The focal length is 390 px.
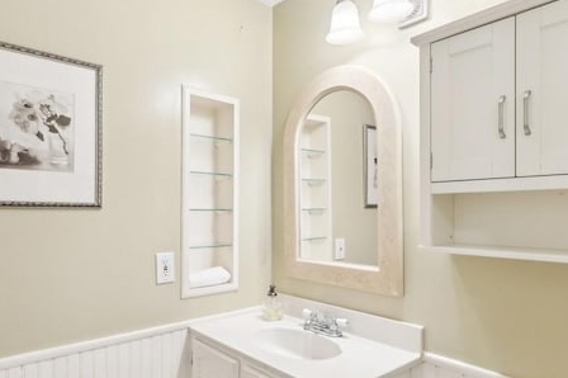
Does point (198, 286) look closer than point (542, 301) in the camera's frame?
No

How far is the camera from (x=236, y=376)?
1.51m

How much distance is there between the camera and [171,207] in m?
1.78

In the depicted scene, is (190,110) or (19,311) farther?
(190,110)

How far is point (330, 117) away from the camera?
1.92 metres

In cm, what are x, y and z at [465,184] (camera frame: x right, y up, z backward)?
(56, 1, -126)

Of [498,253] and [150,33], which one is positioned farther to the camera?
[150,33]

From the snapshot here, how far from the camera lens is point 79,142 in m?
1.52

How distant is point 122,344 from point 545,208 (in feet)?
5.38

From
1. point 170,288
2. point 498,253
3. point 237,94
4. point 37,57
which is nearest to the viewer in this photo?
point 498,253

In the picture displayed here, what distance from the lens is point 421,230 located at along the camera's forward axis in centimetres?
137

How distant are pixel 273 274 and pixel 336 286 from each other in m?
0.46

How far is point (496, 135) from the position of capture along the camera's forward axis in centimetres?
120

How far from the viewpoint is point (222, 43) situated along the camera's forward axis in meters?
2.02

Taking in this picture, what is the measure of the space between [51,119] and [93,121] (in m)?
0.15

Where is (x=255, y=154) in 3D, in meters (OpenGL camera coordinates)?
(-0.16, 0.19, -2.13)

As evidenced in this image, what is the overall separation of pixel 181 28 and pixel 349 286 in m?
1.43

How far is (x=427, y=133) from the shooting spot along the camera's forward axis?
4.47 feet

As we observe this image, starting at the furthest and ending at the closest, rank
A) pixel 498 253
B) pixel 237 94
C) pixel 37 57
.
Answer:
pixel 237 94 → pixel 37 57 → pixel 498 253

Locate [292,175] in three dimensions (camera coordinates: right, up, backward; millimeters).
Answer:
(38, 66, -2047)

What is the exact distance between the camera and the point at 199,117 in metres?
1.98

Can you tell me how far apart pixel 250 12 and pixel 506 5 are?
1345 millimetres

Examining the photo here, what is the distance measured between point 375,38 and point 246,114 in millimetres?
737
